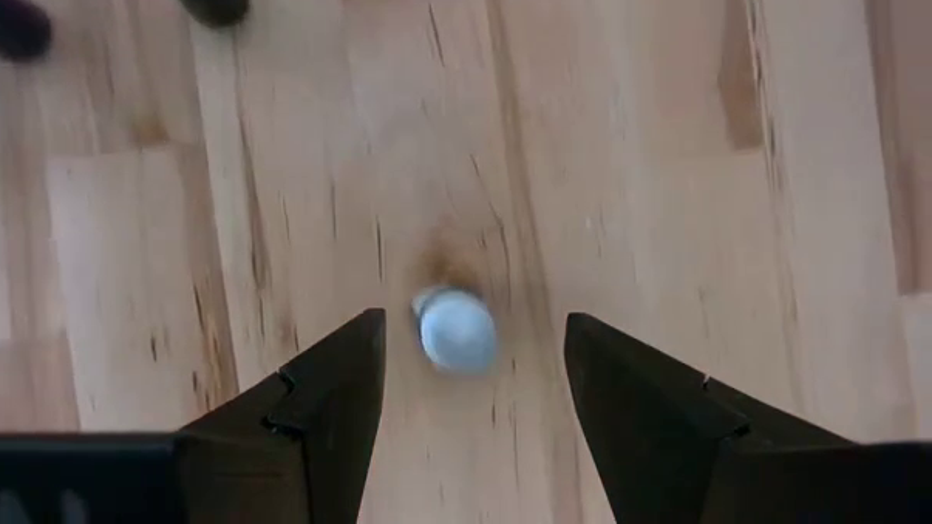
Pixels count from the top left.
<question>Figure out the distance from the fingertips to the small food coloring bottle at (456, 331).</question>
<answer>0.3 inches</answer>
